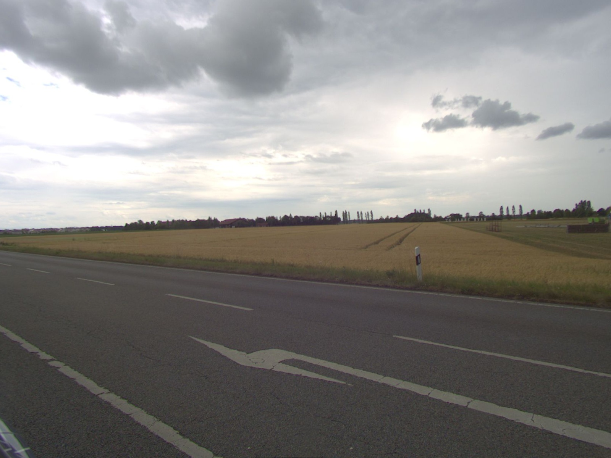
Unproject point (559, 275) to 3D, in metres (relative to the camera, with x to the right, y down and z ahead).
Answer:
(8.32, 1.47, 12.78)

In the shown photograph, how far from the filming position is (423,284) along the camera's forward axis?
9.79 m

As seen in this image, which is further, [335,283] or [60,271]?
[60,271]

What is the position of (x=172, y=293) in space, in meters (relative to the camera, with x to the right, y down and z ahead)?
(-3.38, 1.60, 9.55)

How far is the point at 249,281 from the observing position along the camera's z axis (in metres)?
11.9

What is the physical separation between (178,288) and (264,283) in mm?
2462

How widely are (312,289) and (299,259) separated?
31.9 ft

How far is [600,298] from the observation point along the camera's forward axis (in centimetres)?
766

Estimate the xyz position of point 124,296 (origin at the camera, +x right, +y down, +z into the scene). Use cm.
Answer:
(-444, 160, 921)

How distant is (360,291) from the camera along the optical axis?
31.9 ft

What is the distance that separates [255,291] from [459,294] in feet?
16.1

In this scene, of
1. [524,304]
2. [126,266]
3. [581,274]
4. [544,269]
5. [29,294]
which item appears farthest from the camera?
[126,266]

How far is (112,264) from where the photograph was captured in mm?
20116

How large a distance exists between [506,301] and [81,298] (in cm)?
955

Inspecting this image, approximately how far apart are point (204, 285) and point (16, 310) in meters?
4.63

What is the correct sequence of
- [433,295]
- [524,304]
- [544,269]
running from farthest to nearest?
[544,269]
[433,295]
[524,304]

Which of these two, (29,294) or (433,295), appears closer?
(433,295)

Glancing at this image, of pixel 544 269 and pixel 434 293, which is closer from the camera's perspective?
pixel 434 293

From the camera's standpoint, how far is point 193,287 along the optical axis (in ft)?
35.1

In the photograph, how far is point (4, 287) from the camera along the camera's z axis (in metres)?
11.1

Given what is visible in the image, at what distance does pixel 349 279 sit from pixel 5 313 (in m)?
8.05

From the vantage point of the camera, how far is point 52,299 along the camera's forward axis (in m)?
8.81

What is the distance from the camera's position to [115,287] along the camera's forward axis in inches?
430
